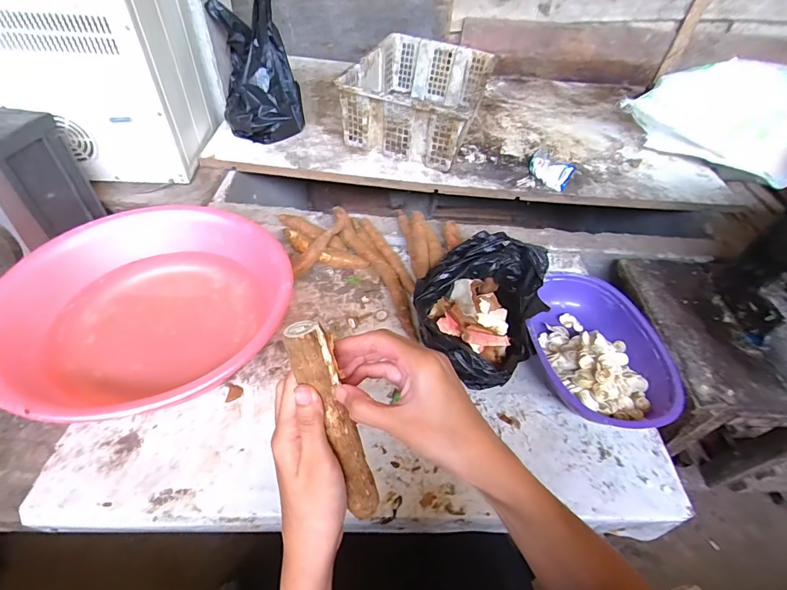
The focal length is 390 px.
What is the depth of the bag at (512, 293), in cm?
69.0
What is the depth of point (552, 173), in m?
0.973
